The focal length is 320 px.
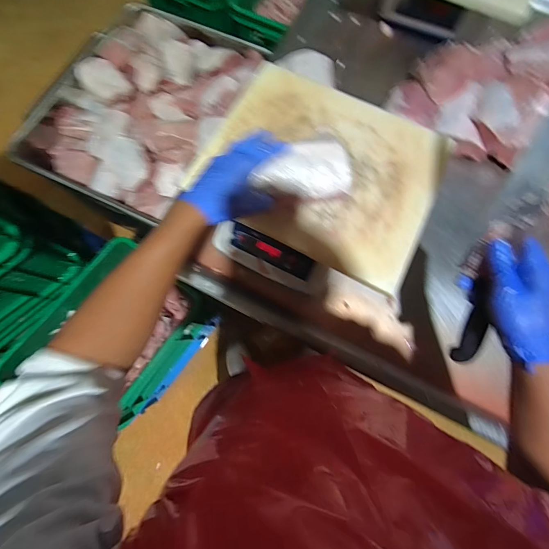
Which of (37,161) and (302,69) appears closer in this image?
(302,69)

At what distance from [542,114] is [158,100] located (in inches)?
40.40

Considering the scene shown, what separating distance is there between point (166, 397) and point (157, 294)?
1.193 meters

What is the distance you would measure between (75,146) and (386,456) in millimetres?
1109

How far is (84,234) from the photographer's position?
4.202 ft

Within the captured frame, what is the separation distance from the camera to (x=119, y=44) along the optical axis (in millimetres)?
923

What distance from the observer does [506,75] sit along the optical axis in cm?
67.7

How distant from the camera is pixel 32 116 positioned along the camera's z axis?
90.7 cm

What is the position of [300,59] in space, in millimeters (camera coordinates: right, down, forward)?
(63, -527, 715)

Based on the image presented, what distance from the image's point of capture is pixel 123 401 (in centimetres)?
97.8

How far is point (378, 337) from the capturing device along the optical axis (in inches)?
25.50

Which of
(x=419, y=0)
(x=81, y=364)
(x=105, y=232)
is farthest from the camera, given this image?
(x=105, y=232)

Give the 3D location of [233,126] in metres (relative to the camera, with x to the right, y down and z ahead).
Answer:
(-0.072, -0.264, 0.534)

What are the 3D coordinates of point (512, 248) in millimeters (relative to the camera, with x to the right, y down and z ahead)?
(278, -33, 372)

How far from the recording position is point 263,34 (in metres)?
0.988

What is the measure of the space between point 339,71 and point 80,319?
753 millimetres

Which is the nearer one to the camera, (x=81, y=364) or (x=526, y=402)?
(x=81, y=364)

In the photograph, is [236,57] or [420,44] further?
[236,57]

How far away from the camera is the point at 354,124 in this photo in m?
0.538

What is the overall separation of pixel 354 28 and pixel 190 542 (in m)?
1.049

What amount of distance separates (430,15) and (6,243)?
1.192m

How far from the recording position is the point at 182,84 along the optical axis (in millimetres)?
915

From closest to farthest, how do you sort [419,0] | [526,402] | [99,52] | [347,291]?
1. [526,402]
2. [347,291]
3. [419,0]
4. [99,52]
